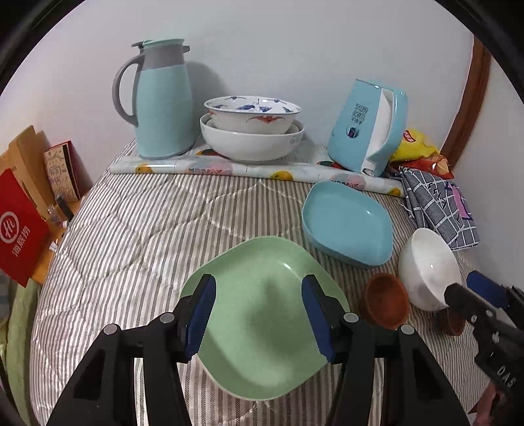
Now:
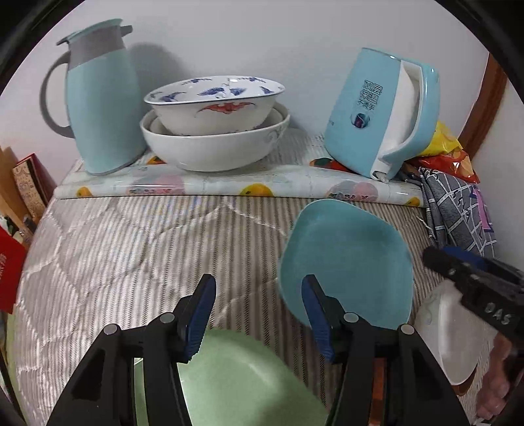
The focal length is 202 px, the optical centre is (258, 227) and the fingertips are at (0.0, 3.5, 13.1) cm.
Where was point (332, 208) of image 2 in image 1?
[334, 188]
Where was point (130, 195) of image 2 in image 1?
[187, 173]
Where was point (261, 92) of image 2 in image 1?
[283, 111]
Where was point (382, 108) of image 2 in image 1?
[367, 123]
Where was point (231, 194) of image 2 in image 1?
[264, 177]
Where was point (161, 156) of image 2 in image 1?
[214, 146]
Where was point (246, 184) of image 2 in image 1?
[275, 171]
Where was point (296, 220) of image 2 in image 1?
[308, 193]
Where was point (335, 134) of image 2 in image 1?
[335, 143]
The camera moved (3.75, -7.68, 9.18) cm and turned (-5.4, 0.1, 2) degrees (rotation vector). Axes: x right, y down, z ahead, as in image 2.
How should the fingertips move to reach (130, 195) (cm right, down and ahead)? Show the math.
Match in image 1: (187, 173)
Lens distortion: too large to triangulate
Depth ≈ 21.6 cm
Right of the camera ≈ -16.2 cm
Down from the camera ≈ -4.2 cm
Offset = (right, down, depth) − fingertips = (-16.2, -4.2, 21.6) − (0.0, 3.5, 13.1) = (-16.2, -7.7, 8.5) cm
Is that point where the fingertips would close? no
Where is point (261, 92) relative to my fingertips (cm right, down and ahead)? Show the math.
Match in image 1: (283, 111)
Lens distortion: too large to triangulate
Depth ≈ 25.2 cm
Right of the camera ≈ 0.4 cm
Down from the camera ≈ -20.3 cm
Offset = (right, down, depth) − fingertips = (0.4, -20.3, 25.2) − (0.0, 3.5, 13.1) = (0.4, -23.8, 12.1) cm
Is that point where the fingertips would close? no
